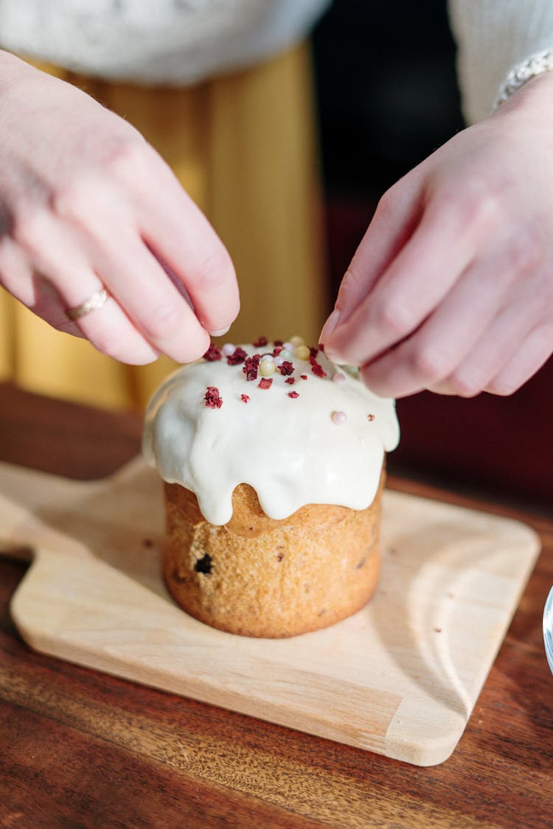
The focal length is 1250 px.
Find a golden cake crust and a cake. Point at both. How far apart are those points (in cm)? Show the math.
Golden cake crust: at (270, 563), depth ~ 45.8 cm
Cake: at (270, 486), depth ~ 43.9 cm
Difference in the image plane ~ 2.9 cm
Depth difference = 45.8 - 43.9 = 1.9 cm
Total distance = sqrt(difference in the image plane**2 + depth difference**2) = sqrt(2.9**2 + 1.9**2) = 3.5 cm
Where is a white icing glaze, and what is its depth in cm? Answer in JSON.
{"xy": [270, 438], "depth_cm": 44.1}
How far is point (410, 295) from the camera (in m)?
0.380
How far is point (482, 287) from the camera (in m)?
0.380
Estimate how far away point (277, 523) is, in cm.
45.2
